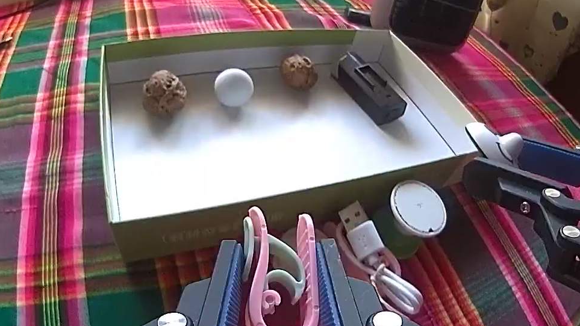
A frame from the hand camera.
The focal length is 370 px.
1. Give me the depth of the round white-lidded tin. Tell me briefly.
The depth of the round white-lidded tin is 180 mm.
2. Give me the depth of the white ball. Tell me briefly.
The depth of the white ball is 240 mm.
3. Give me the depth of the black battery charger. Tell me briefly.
The depth of the black battery charger is 267 mm.
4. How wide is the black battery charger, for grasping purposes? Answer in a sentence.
A gripper closing on the black battery charger needs an opening of about 31 mm.
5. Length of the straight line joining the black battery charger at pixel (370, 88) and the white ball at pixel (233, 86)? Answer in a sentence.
The vector from the black battery charger to the white ball has a length of 102 mm.
